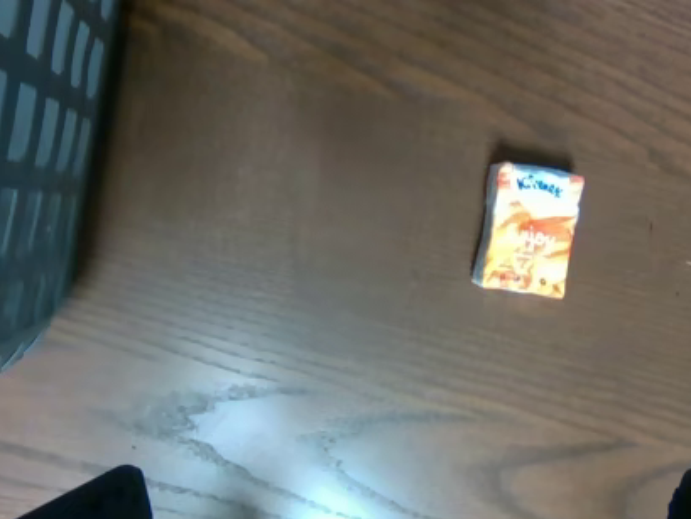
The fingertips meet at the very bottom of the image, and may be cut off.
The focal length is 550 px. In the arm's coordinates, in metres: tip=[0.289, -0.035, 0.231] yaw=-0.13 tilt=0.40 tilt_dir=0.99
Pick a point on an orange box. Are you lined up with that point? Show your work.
Orange box: pixel (533, 229)
Spot straight below the gripper: (332, 322)
Gap right in the picture ≈ 0.112 m
Gap up in the picture ≈ 0.056 m
Picture right, in the arm's axes = (cos(yaw), sin(yaw)) = (cos(-0.13), sin(-0.13)) = (0.992, -0.130)
Picture up, in the arm's axes = (-sin(yaw), cos(yaw)) = (0.130, 0.992)
Move = gap right × picture right + gap up × picture up = 0.112 × (0.992, -0.130) + 0.056 × (0.130, 0.992) = (0.118, 0.041) m
Target = tip + move = (0.289, -0.035) + (0.118, 0.041) = (0.407, 0.006) m
Length of the move = √(0.118² + 0.041²) = 0.125 m
Lined up (within 0.02 m)? 0.125 ≥ 0.02, so no
